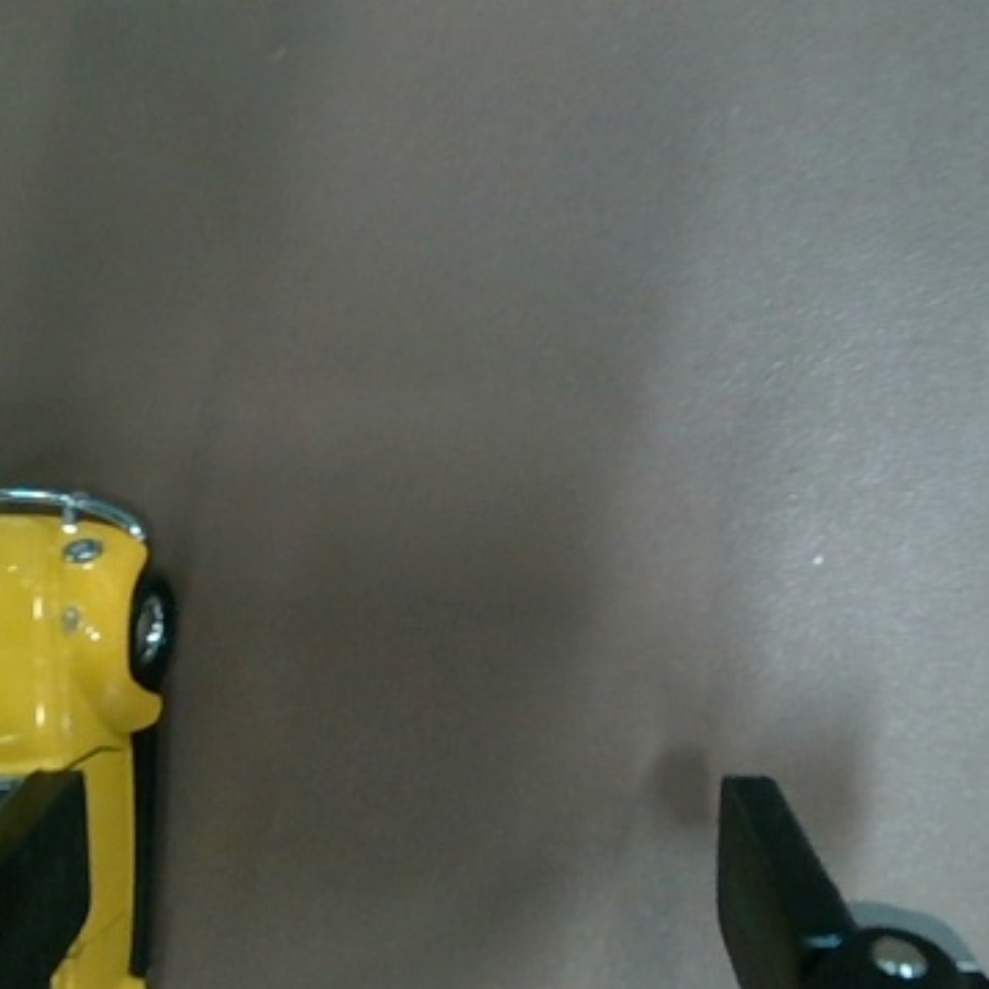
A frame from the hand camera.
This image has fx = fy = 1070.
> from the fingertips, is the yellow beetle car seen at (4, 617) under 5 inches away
yes
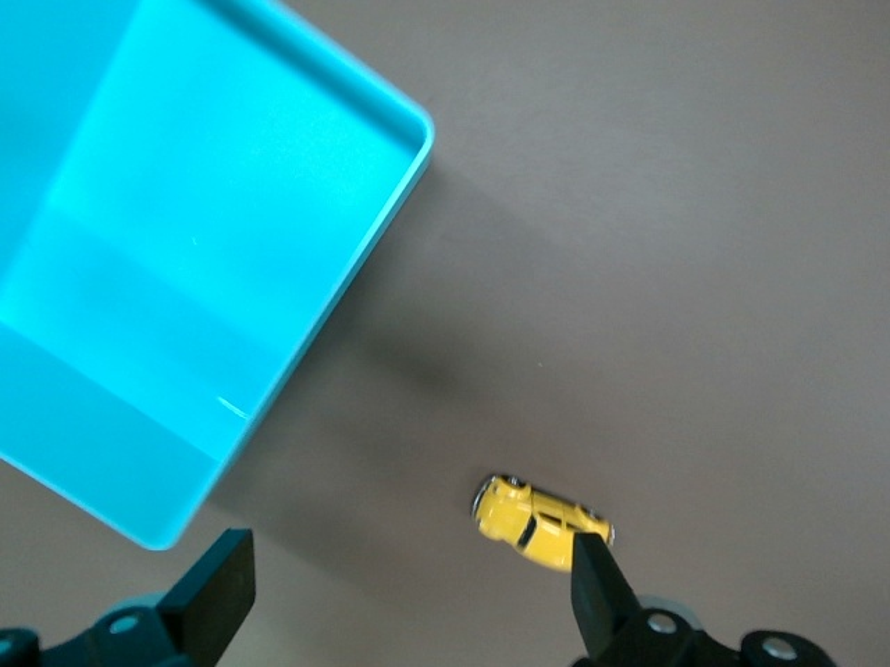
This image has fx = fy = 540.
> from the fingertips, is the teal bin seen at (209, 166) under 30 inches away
yes
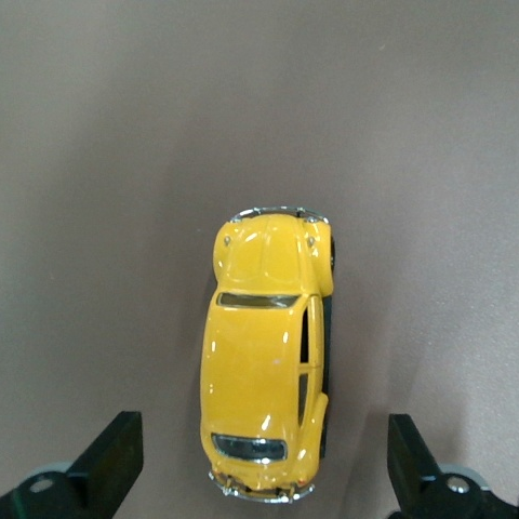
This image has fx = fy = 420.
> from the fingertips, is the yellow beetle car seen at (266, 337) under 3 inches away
yes
